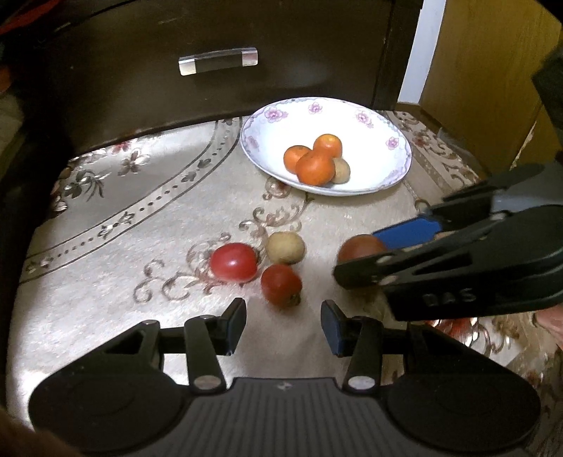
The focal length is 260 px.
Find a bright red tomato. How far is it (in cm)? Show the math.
Pixel: (233, 262)
Endpoints: (209, 262), (257, 262)
Size in the image = 257 − 209 = 48 px
Real size ≈ 3.3 cm
Depth = focal length × real size ÷ size in the image = 260 × 3.3 ÷ 48 = 17.9 cm
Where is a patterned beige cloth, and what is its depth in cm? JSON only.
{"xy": [141, 211], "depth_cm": 22.6}
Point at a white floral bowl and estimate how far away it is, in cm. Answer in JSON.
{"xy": [376, 149], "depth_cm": 27.5}
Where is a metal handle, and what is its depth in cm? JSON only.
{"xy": [212, 60], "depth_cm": 22.9}
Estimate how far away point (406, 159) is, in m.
0.235
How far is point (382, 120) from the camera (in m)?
0.276
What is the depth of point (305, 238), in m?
0.216
